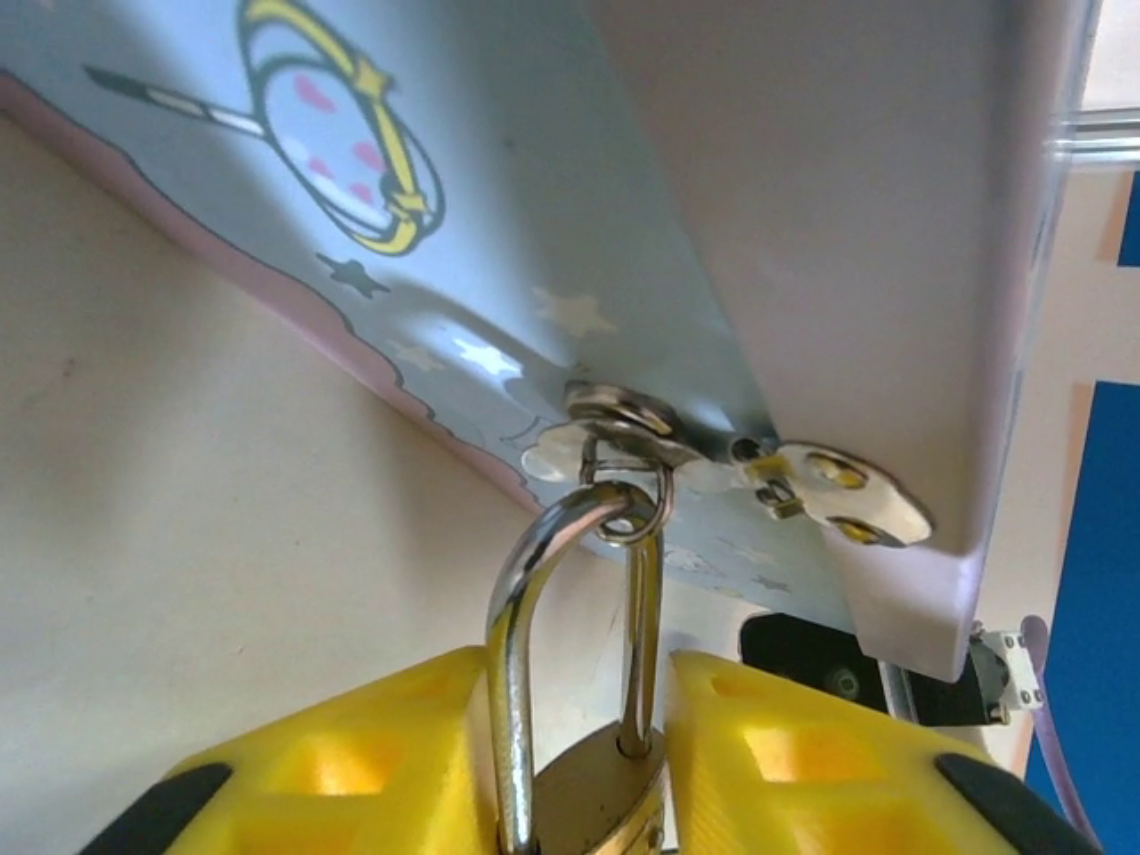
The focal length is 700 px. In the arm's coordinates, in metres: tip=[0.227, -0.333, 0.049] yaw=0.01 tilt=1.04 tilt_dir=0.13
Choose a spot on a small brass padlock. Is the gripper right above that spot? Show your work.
Small brass padlock: at (595, 800)
Spot straight below the gripper: (404, 616)
Gap right in the image ≈ -0.005 m, after correcting for the viewing angle (in raw pixels, the point is right of the landing spot)
Gap up in the image ≈ -0.012 m
Image right, in the arm's axes = (cos(yaw), sin(yaw)) = (cos(0.01), sin(0.01)) = (1.000, 0.010)
Image up, in the arm's axes = (-sin(yaw), cos(yaw)) = (-0.010, 1.000)
Move = gap right × image right + gap up × image up = -0.005 × (1.000, 0.010) + (-0.012) × (-0.010, 1.000) = (-0.005, -0.012) m
New position = tip + move = (0.227, -0.333) + (-0.005, -0.012) = (0.222, -0.345) m
Distance to move = √((-0.005)² + (-0.012)²) = 0.013 m
Lined up (within 0.02 m)? 0.013 < 0.02, so yes
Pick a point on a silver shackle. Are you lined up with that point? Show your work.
Silver shackle: at (602, 503)
Spot straight below the gripper: (404, 616)
Gap right in the image ≈ -0.004 m
Gap up in the image ≈ 0.031 m
Image right, in the arm's axes = (cos(yaw), sin(yaw)) = (cos(0.01), sin(0.01)) = (1.000, 0.010)
Image up, in the arm's axes = (-sin(yaw), cos(yaw)) = (-0.010, 1.000)
Move = gap right × image right + gap up × image up = -0.004 × (1.000, 0.010) + 0.031 × (-0.010, 1.000) = (-0.004, 0.031) m
New position = tip + move = (0.227, -0.333) + (-0.004, 0.031) = (0.223, -0.302) m
Distance to move = √((-0.004)² + 0.031²) = 0.031 m
Lined up (within 0.02 m)? 0.031 ≥ 0.02, so no
